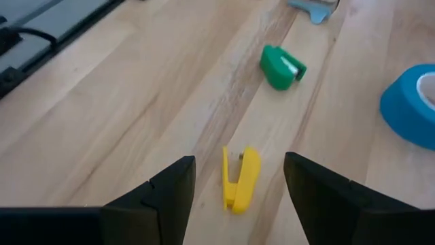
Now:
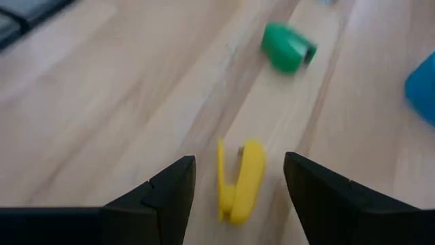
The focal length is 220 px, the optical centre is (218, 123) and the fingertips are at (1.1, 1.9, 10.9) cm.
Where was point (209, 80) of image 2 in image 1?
[214, 95]
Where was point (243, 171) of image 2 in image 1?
[243, 172]
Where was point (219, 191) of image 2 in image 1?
[224, 188]
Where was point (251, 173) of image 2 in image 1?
[249, 173]
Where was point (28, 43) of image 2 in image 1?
[58, 59]
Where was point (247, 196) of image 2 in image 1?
[246, 192]
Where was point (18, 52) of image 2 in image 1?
[50, 67]
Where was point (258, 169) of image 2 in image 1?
[255, 171]
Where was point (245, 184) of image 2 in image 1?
[244, 182]
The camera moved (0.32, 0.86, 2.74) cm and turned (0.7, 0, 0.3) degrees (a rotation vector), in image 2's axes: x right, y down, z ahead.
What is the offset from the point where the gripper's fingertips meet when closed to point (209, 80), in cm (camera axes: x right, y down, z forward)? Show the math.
In image 1: (214, 95)
Lens distortion: small
Without the rotation = (214, 95) rotated by (-0.7, 0, -0.3) degrees = (214, 98)
Shift in y = 98 − 80 = 18 px
Pixels from centre = 98 − 123 = -25 px
Depth = (focal length × move down − pixels from centre × move ahead) ÷ shift = (220 × 0.86 − (-25) × 2.74) ÷ 18 = (189.2 − (-68.5)) ÷ 18 = 257.7 ÷ 18 = 14.3 cm
Right of the camera = (x − centre x) × depth ÷ focal length = (209 − 218) × 14.3 ÷ 220 = -0.6 cm
Down from the camera = (y − centre y) × depth ÷ focal length = (80 − 123) × 14.3 ÷ 220 = -2.8 cm
From the fingertips = (right, down, depth) − fingertips = (-0.6, -2.8, 14.3) − (1.1, 1.9, 10.9) = (-1.7, -4.7, 3.4) cm
If I closed now, would that point be between the fingertips? no
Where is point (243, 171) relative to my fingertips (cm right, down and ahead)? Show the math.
In image 1: (243, 172)
Lens distortion: small
Without the rotation = (243, 172) rotated by (-0.7, 0, -0.3) degrees = (243, 175)
Shift in y = 175 − 171 = 4 px, too small to triangulate
Depth ≈ 10.4 cm
Right of the camera = (x − centre x) × depth ÷ focal length = (243 − 218) × 10.4 ÷ 220 = 1.2 cm
Down from the camera = (y − centre y) × depth ÷ focal length = (171 − 123) × 10.4 ÷ 220 = 2.3 cm
From the fingertips = (right, down, depth) − fingertips = (1.2, 2.3, 10.4) − (1.1, 1.9, 10.9) = (0.1, 0.4, -0.5) cm
If I closed now, would that point be between the fingertips? yes
